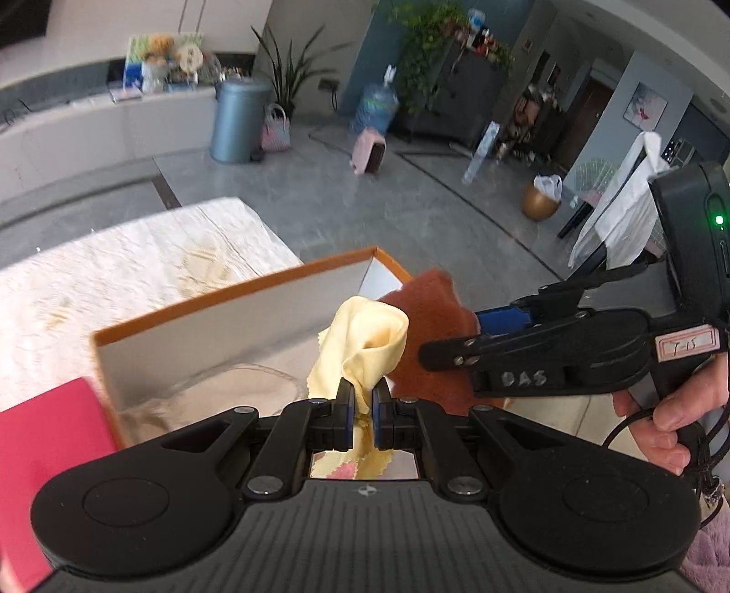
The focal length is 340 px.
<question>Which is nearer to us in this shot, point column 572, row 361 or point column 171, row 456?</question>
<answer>Point column 171, row 456</answer>
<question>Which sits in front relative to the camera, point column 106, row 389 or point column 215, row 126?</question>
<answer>Point column 106, row 389</answer>
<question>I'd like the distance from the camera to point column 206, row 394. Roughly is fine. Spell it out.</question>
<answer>Two hundred eighty-seven millimetres</answer>
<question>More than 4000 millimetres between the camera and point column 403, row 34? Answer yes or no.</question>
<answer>No</answer>
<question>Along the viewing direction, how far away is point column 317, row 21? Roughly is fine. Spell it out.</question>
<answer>One thousand four hundred fifty-seven millimetres</answer>
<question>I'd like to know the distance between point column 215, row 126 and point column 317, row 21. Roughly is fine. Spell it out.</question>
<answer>Nine hundred forty-five millimetres</answer>
